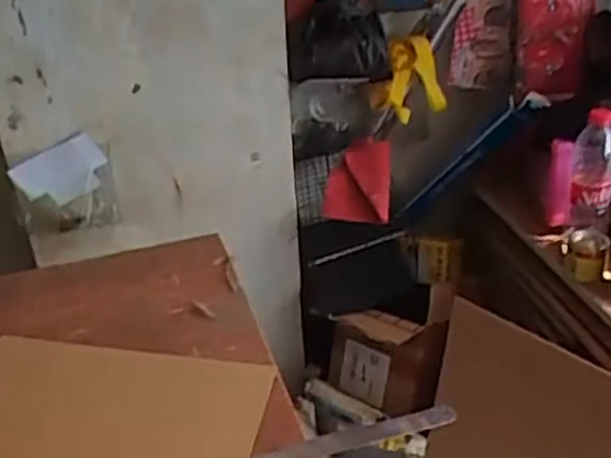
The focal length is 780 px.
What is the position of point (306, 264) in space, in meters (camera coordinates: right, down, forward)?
(0.002, 0.061, 1.322)

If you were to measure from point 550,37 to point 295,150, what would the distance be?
0.461m

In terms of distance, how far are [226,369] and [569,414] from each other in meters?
0.893

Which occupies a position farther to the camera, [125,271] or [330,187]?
[330,187]

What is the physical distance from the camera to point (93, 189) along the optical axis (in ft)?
4.111

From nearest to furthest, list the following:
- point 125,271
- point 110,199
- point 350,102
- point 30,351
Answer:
point 30,351
point 125,271
point 110,199
point 350,102

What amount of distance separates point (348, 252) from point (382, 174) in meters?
0.151

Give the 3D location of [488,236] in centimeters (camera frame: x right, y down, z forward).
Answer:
(34.0, 1.3, 144.9)

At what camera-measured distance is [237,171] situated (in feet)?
4.187

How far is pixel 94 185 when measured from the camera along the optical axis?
4.093ft

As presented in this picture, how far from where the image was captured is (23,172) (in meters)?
1.214

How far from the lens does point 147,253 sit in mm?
1089

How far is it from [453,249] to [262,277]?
0.358 m

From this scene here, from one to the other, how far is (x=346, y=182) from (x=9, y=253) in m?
0.617

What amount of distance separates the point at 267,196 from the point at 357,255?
0.187m

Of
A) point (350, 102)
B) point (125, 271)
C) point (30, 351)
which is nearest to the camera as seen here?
point (30, 351)

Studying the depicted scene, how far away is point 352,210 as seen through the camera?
1.271 m

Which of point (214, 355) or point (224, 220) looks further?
point (224, 220)

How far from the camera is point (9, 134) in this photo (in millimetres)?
1196

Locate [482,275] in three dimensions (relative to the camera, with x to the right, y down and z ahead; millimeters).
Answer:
(332, 88, 1467)

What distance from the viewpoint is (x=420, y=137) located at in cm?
146.7

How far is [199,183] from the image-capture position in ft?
4.162
